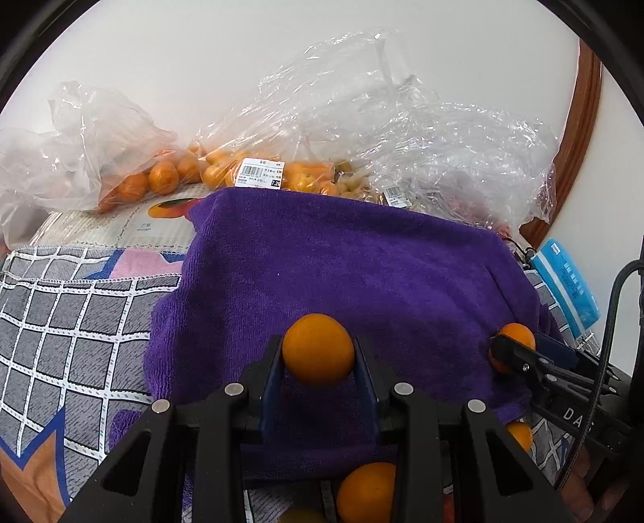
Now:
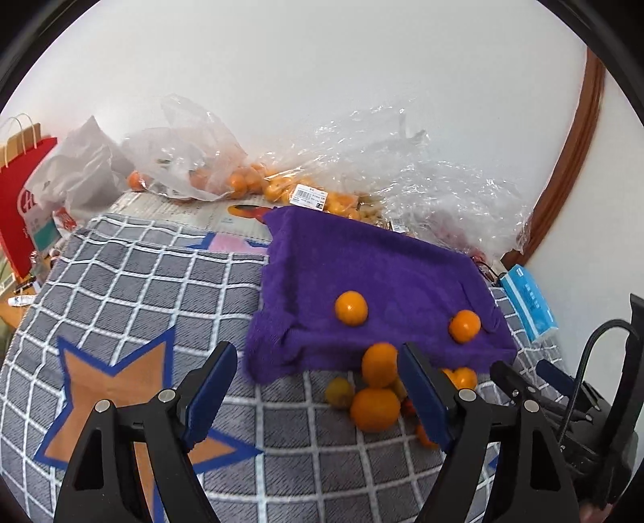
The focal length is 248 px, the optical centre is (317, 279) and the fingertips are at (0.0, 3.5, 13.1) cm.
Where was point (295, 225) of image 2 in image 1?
[228, 216]
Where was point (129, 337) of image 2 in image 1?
[27, 420]
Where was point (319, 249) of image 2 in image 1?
[271, 248]
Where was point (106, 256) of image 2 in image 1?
[11, 306]
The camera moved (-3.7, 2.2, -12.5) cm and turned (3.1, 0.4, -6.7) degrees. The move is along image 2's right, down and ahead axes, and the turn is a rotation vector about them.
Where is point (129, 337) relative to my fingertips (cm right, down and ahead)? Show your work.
In image 1: (27, 420)
Lens distortion: too large to triangulate
Estimated depth ≈ 16.5 cm
Right of the camera ≈ -16.4 cm
Down from the camera ≈ 5.0 cm
From the fingertips = (right, down, depth) - fingertips = (-16.4, 5.0, 16.5) - (0.0, 3.5, 13.1) = (-16.4, 1.5, 3.4) cm
Between the fingers? no
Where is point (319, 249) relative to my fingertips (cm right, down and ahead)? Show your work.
In image 1: (271, 248)
Lens distortion: small
Without the rotation = (271, 248) rotated by (-3.1, -0.4, 6.7) degrees = (273, 256)
Disparity in x = 273 - 319 = -46 px
Pixels from centre = 273 - 317 = -44 px
Depth = (focal length · move right - pixels from centre · move ahead) / disparity = (248 · (-3.7) - (-44) · (-12.5)) / (-46) = (-917.6 - 550) / (-46) = -1467.6 / (-46) = 31.9 cm
Right of the camera = (x - centre x) · depth / focal length = (319 - 317) · 31.9 / 248 = 0.3 cm
Down from the camera = (y - centre y) · depth / focal length = (249 - 279) · 31.9 / 248 = -3.9 cm
From the fingertips = (right, down, depth) - fingertips = (0.3, -3.9, 31.9) - (0.0, 3.5, 13.1) = (0.3, -7.4, 18.8) cm
Between the fingers? no
